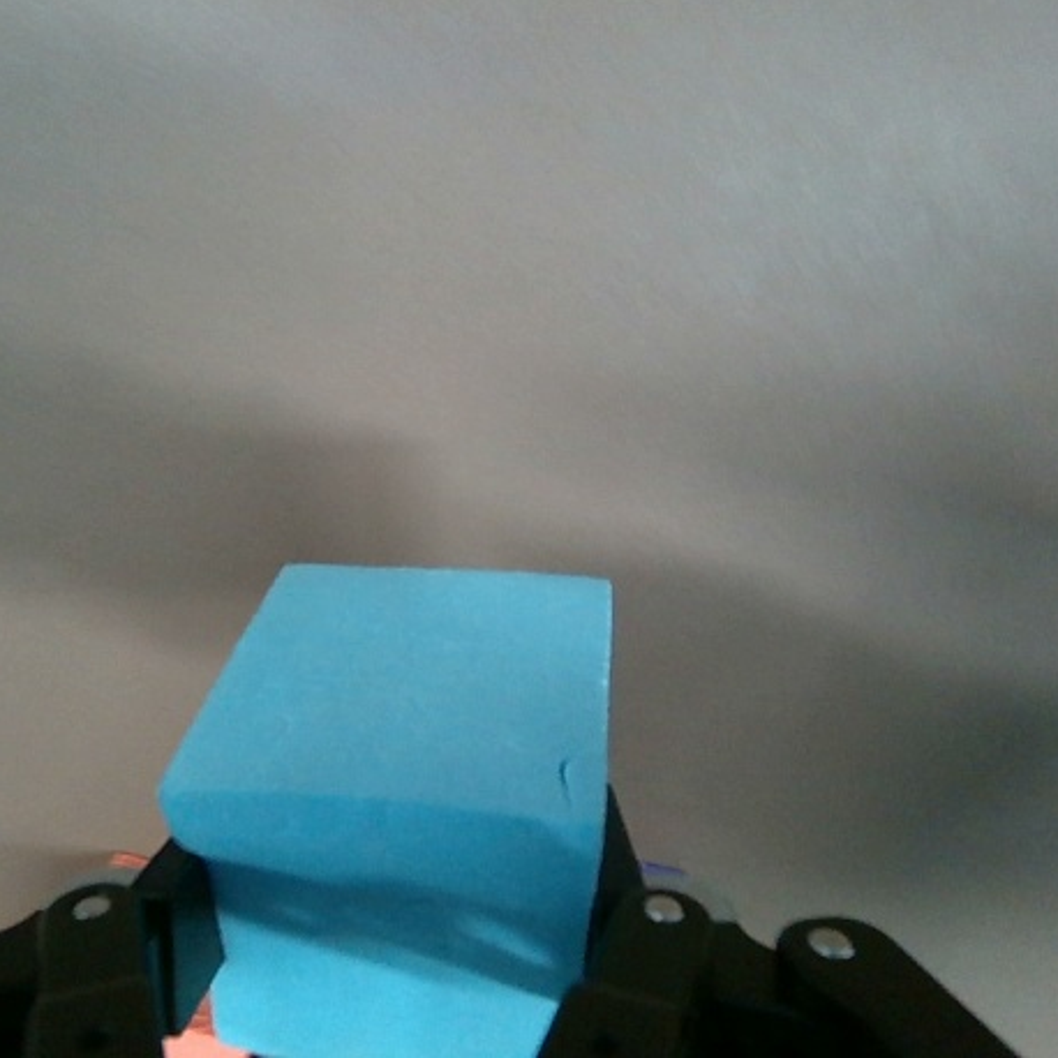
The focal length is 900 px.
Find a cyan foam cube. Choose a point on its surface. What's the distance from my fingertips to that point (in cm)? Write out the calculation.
Where the fingertips would meet: at (410, 852), depth ≈ 16.4 cm
Cyan foam cube: at (384, 781), depth ≈ 12.3 cm
Ahead = object depth − fingertip depth = 12.3 − 16.4 = -4.1 cm
Right of the fingertips ≈ -0.1 cm
Down from the fingertips ≈ -2.5 cm
Straight-line distance = √(ahead² + right² + down²) = √((-4.1)² + (-0.1)² + (-2.5)²) = 4.8 cm
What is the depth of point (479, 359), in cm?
24.3
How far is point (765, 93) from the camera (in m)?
0.219
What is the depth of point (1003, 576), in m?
0.267
